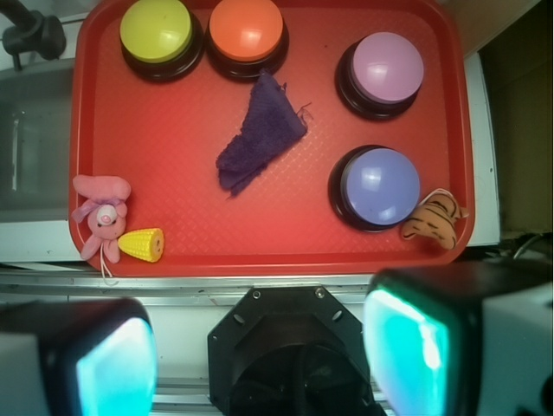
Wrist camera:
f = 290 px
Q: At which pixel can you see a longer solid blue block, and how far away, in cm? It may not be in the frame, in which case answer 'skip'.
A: skip
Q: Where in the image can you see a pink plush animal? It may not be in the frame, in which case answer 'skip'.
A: (x=101, y=212)
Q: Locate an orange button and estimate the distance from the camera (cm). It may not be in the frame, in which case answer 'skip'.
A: (x=247, y=29), 26.7 cm
